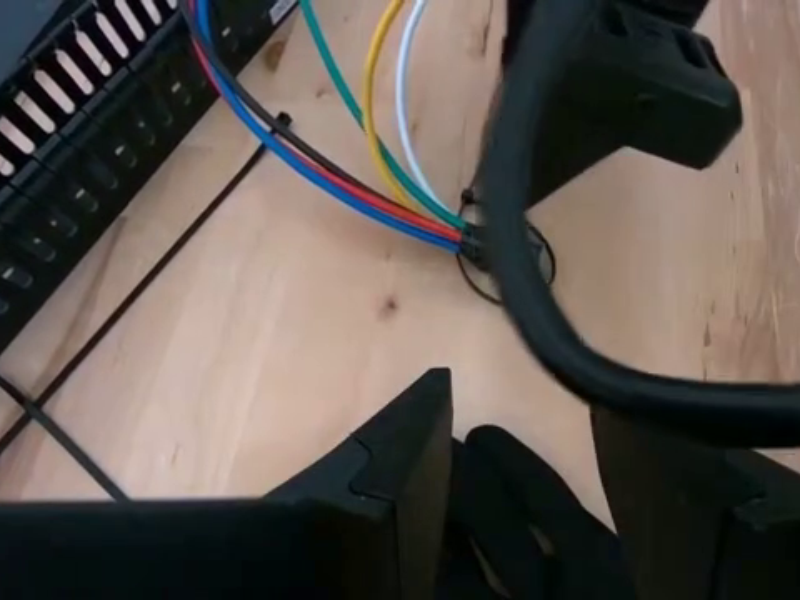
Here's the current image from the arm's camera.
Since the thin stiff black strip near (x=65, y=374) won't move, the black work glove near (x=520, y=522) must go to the left in the image to meet it.
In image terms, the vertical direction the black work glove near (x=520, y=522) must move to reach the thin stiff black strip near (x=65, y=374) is up.
